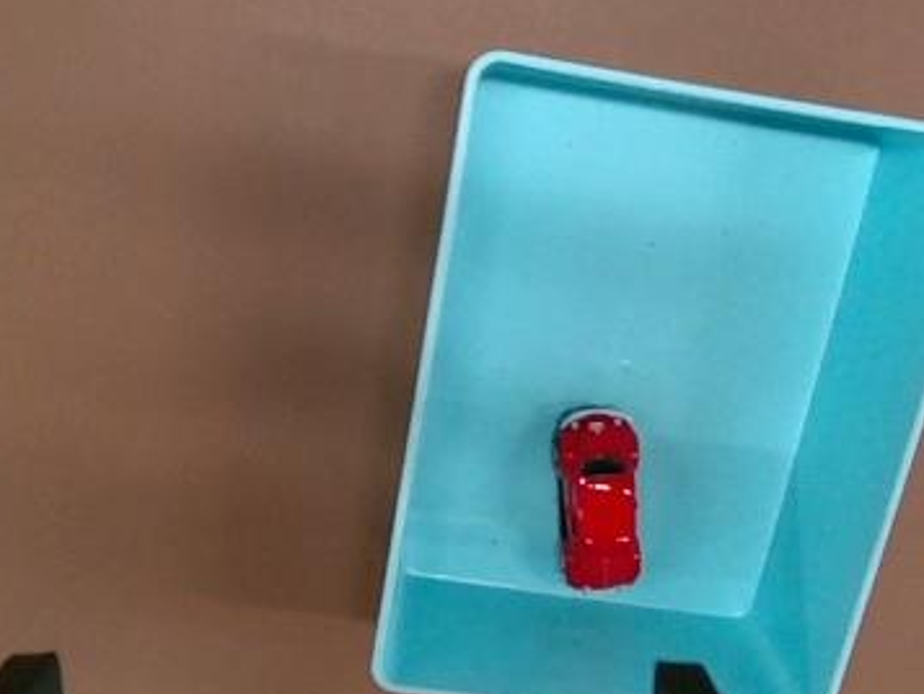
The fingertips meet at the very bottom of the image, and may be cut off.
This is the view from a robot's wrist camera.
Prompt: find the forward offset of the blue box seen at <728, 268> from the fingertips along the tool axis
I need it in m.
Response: Around 0.395 m.

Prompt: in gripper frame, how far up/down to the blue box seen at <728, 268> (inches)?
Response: 1.7 in up.

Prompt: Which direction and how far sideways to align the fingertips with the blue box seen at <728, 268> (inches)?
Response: 7.0 in to the right.

